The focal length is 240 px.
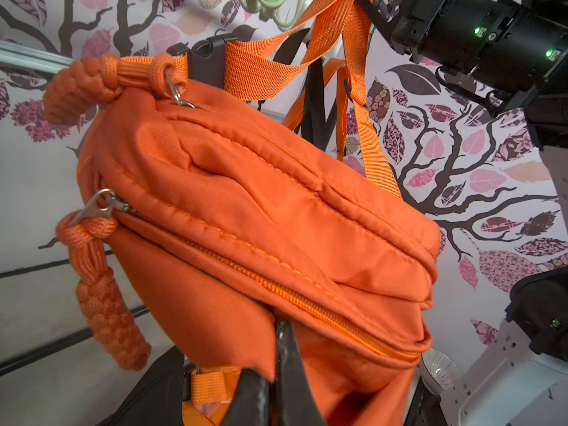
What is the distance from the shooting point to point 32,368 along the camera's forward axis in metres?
0.367

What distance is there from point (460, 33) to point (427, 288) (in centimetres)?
24.5

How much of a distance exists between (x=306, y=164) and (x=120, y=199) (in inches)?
3.25

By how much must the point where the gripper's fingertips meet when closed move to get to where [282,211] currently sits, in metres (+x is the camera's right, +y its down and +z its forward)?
(0.006, -0.048, 0.014)

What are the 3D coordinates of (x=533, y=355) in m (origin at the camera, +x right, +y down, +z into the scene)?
(0.318, 0.171, 0.335)

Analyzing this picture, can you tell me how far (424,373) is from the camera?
0.646 m

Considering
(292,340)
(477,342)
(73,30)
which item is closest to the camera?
(292,340)

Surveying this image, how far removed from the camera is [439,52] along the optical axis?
25.3 cm

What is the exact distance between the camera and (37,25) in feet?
1.185

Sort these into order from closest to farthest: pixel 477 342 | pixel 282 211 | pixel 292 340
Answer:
1. pixel 292 340
2. pixel 282 211
3. pixel 477 342

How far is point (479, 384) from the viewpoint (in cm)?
39.1

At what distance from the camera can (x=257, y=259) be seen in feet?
0.292

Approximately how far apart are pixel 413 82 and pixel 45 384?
41.03 inches

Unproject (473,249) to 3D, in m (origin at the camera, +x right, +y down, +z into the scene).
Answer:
(0.502, 0.090, 0.679)

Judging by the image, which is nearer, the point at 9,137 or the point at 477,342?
the point at 9,137

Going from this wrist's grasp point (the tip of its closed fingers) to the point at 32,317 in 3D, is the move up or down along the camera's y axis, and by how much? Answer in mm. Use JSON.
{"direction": "down", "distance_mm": 138}

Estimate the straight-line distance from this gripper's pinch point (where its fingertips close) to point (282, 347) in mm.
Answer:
20

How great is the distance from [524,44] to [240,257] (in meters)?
0.307

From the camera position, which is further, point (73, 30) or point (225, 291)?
point (73, 30)

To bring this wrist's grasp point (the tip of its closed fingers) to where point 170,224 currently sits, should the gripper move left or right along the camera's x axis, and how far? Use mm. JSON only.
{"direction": "left", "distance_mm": 36}

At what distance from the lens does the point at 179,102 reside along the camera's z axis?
10.6cm

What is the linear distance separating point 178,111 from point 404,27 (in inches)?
10.24

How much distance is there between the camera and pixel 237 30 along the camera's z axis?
61.5 cm

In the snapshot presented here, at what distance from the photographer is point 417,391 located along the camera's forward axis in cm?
63.8

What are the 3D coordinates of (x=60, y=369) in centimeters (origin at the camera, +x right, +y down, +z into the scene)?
(-37.7, 24.5, 38.1)

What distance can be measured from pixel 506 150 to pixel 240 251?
787 mm

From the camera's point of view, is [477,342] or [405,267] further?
[477,342]
